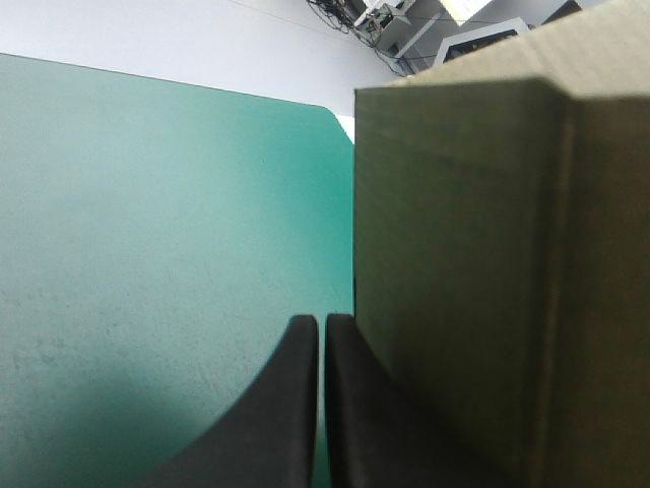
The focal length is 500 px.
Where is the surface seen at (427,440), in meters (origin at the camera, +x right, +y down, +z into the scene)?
(0.014, 0.030, 0.069)

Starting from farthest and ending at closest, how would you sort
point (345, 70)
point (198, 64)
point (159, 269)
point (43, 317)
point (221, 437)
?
point (345, 70) > point (198, 64) > point (159, 269) > point (43, 317) > point (221, 437)

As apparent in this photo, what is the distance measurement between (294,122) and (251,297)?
0.398 m

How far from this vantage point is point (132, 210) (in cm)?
51.2

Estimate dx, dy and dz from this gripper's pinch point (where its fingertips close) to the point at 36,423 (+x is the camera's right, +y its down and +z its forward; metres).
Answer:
(-0.197, 0.109, 0.228)

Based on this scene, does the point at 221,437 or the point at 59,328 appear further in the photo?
the point at 59,328

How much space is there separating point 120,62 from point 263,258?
1.635 m

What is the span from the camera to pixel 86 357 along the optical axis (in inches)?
15.65

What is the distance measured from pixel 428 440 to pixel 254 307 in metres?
0.491

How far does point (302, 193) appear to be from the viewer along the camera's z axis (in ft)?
2.446

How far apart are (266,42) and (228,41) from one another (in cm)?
36.2

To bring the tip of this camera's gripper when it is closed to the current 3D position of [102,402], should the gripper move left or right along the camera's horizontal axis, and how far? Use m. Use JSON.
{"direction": "left", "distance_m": 0.168}

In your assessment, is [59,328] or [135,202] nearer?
[59,328]

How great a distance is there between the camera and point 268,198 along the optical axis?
682 mm

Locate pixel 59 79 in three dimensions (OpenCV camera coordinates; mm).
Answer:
(-284, -151, 552)

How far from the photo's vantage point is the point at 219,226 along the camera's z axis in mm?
585

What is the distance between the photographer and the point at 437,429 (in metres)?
0.072

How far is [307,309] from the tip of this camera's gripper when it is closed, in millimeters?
491

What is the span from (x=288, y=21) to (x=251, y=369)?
10.452ft

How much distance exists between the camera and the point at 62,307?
40.7 centimetres

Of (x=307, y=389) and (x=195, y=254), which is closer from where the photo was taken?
(x=307, y=389)

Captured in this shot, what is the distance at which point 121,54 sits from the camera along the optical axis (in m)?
1.967

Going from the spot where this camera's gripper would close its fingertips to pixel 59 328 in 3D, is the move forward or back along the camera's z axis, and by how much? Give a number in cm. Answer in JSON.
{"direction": "forward", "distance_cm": 27.6}

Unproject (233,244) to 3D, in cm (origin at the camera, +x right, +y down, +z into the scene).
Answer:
(-10.2, 3.0, 58.3)

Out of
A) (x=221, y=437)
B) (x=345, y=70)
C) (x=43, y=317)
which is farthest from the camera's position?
(x=345, y=70)

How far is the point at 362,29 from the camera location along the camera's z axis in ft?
13.985

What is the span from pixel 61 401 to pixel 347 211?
0.519 meters
